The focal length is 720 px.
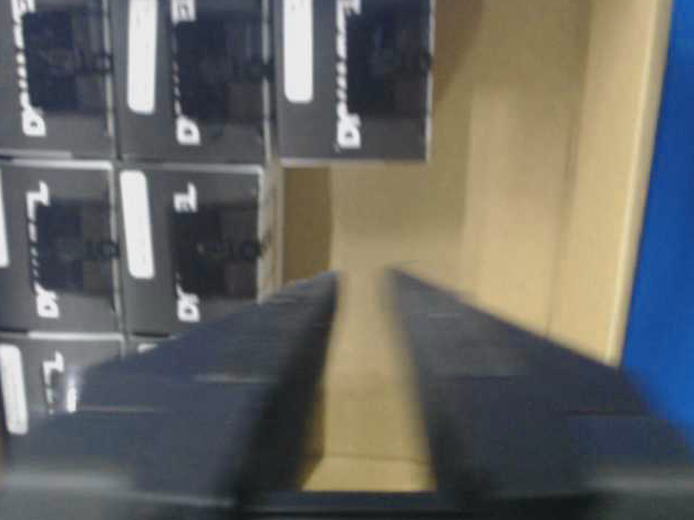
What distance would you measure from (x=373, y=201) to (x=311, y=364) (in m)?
0.175

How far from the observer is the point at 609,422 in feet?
0.261

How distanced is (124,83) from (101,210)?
0.140ft

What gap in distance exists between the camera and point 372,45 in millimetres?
218

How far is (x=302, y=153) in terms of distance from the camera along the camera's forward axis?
228mm

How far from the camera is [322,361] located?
13.6 centimetres

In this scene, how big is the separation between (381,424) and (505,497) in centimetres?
24.2

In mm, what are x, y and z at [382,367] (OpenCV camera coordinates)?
(15, 46, 308)

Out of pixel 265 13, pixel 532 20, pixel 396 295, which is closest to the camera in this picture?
pixel 396 295

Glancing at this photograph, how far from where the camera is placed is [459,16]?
26.6 cm

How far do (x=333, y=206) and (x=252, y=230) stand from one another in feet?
0.186

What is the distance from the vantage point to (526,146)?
0.913 feet

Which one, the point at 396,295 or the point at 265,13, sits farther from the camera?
the point at 265,13

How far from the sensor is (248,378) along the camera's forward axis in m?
0.090

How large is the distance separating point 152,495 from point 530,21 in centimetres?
23.6

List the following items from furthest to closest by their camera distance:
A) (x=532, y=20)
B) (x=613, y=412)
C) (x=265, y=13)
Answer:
1. (x=532, y=20)
2. (x=265, y=13)
3. (x=613, y=412)

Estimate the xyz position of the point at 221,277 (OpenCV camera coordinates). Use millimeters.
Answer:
(-42, 6, 244)

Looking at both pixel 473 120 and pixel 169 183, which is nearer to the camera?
pixel 169 183

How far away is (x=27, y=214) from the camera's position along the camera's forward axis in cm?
24.0

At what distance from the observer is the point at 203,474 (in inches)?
3.09

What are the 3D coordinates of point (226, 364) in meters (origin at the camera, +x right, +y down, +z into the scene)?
(-0.016, 0.014, 0.094)

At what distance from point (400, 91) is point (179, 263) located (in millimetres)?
93

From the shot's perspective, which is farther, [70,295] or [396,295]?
[70,295]
